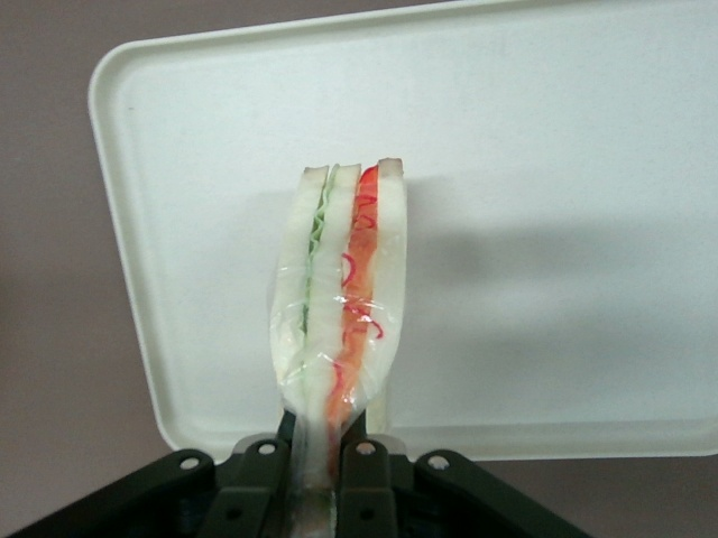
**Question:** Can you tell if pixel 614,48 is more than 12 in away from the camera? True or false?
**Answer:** false

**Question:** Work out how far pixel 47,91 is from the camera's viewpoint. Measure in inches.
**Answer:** approx. 10.2 in

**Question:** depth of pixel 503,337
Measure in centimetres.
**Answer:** approx. 26.9 cm

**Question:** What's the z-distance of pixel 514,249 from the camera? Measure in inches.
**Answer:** approx. 10.1 in

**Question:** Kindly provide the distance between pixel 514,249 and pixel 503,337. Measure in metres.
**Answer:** approx. 0.056 m

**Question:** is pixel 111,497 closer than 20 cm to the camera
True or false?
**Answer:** true

